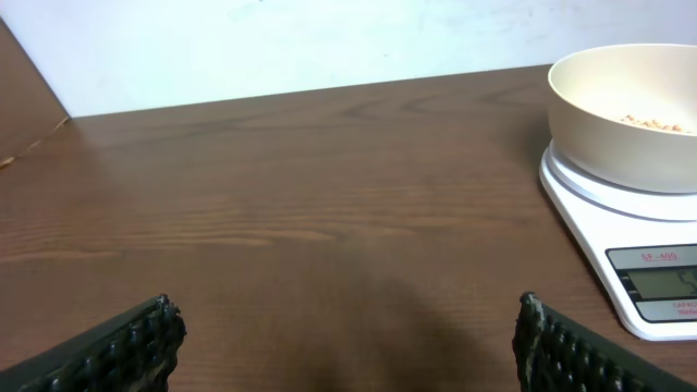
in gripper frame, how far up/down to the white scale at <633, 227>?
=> Down by 6.6 centimetres.
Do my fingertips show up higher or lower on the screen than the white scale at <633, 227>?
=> Lower.
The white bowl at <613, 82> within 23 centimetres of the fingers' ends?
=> No.
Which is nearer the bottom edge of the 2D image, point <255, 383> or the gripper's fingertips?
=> Point <255, 383>.
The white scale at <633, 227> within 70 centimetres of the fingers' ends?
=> Yes.
